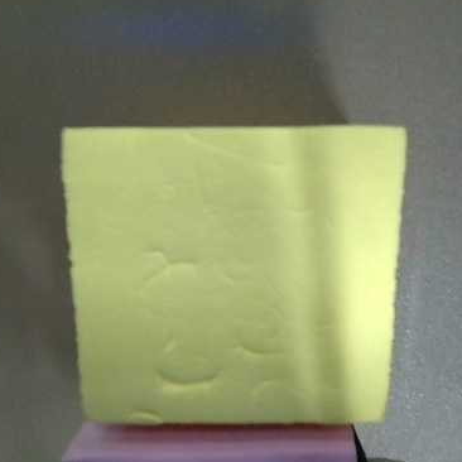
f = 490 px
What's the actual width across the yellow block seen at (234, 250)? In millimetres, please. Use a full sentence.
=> The yellow block seen at (234, 250) is roughly 61 mm across.
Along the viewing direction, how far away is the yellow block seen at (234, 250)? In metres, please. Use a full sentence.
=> In this image, the depth of the yellow block seen at (234, 250) is roughly 0.091 m.
